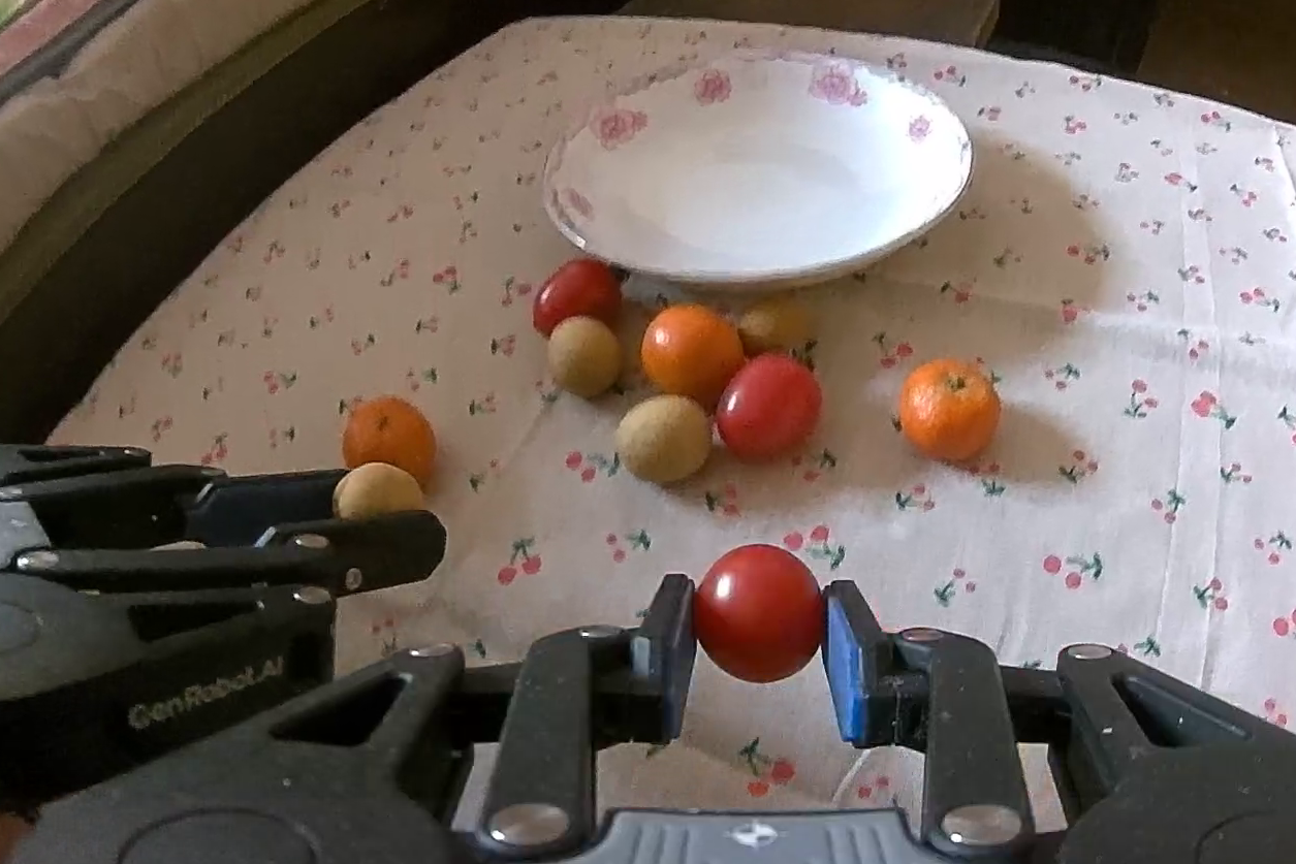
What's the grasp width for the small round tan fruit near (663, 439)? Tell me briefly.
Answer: Measured across, the small round tan fruit near (663, 439) comes to 3.1 centimeters.
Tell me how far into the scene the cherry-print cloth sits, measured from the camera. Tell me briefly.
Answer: The range from the camera to the cherry-print cloth is 23.1 centimeters.
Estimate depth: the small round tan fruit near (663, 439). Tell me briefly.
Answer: The depth of the small round tan fruit near (663, 439) is 23.8 centimeters.
